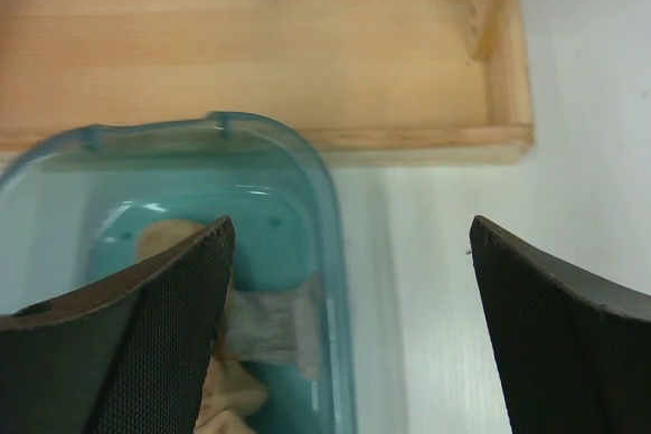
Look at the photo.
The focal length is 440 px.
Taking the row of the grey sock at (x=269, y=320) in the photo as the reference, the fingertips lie above it.
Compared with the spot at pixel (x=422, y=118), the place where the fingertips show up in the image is lower.
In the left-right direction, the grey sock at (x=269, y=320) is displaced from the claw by 2.5 inches left.
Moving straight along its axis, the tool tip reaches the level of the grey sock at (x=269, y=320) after 1.7 inches.
